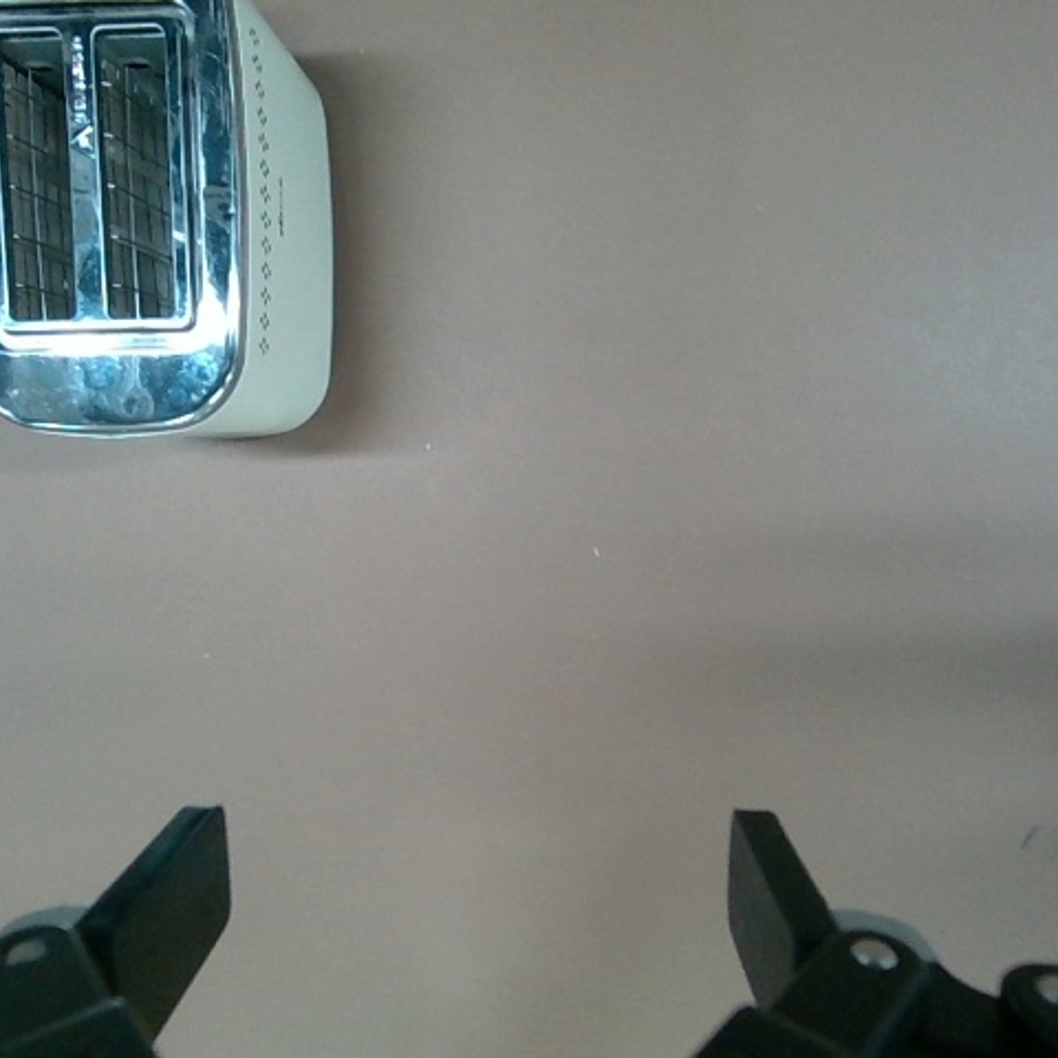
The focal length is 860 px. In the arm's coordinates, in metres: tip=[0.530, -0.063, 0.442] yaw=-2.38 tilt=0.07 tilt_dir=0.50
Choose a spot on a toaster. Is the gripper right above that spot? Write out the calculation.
Toaster: at (135, 144)
Spot straight below the gripper: (558, 581)
Error right in the picture ≈ -0.210 m
Error up in the picture ≈ 0.252 m
Picture right, in the arm's axes = (cos(yaw), sin(yaw)) = (cos(-2.38), sin(-2.38)) = (-0.724, -0.690)
Picture up, in the arm's axes = (-sin(yaw), cos(yaw)) = (0.690, -0.724)
Move = error right * picture right + error up * picture up = -0.210 * (-0.724, -0.690) + 0.252 * (0.690, -0.724) = (0.326, -0.038) m
Target = tip + move = (0.530, -0.063) + (0.326, -0.038) = (0.856, -0.101) m
Distance to move = sqrt(0.326^2 + (-0.038)^2) = 0.328 m
Lined up (within 0.02 m)? 0.328 >= 0.02, so no
